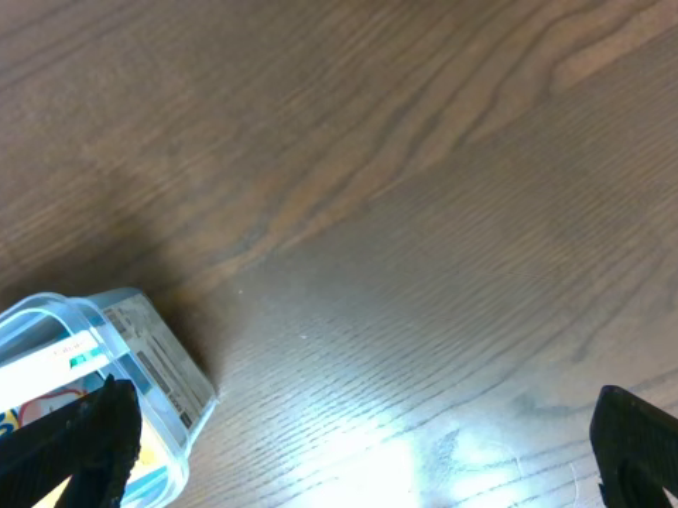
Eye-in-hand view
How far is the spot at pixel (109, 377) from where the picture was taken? I'd say 0.26 m.
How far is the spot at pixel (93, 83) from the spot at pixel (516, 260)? The distance is about 0.32 m.
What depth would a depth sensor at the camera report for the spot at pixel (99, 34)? About 0.32 m from the camera.
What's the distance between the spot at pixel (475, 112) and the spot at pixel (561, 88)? Around 0.06 m, point to point.
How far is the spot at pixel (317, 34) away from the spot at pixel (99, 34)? Looks like 0.15 m.
